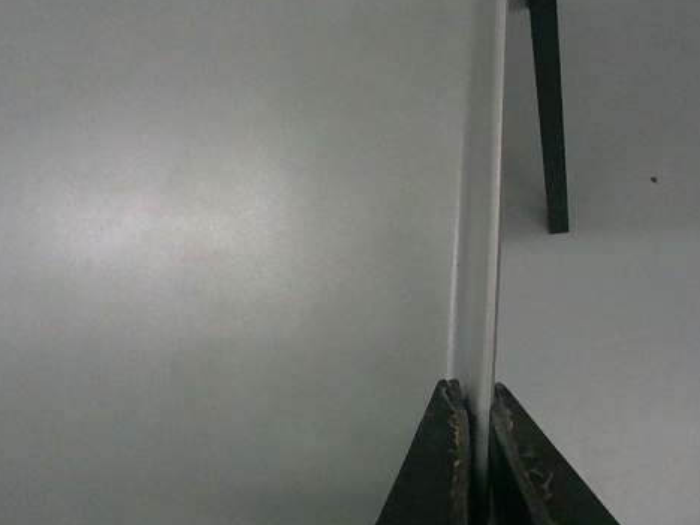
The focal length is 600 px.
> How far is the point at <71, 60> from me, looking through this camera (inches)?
about 6.2 inches
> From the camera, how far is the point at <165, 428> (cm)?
about 12.1 centimeters
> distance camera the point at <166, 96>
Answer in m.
about 0.143 meters
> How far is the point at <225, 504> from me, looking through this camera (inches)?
about 4.5 inches
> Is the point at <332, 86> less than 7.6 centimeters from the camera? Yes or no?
no
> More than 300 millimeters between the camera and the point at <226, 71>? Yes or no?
no
